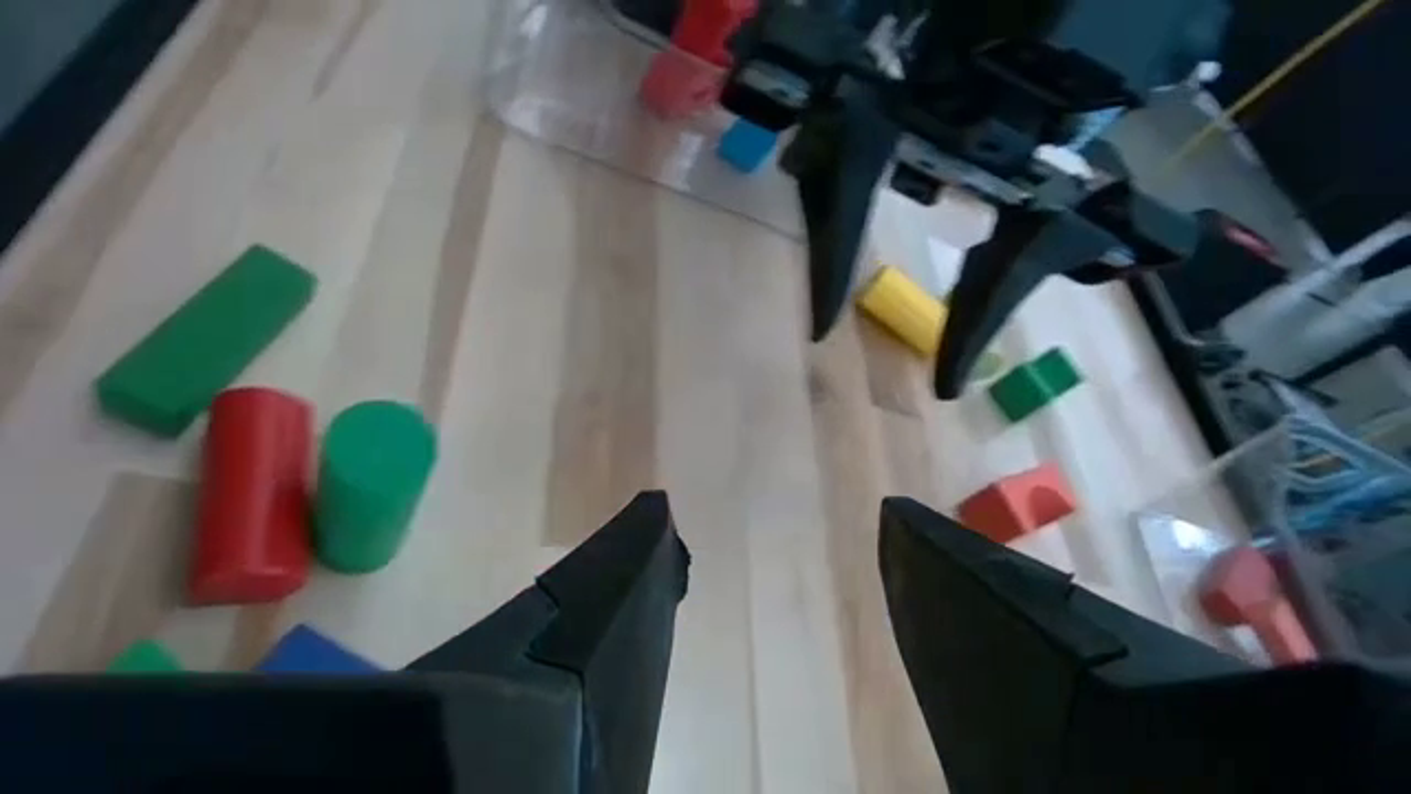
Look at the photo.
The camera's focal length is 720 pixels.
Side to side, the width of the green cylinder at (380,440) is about one inch.
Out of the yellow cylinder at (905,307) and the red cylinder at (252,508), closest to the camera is the red cylinder.
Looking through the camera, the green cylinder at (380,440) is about eight inches away.
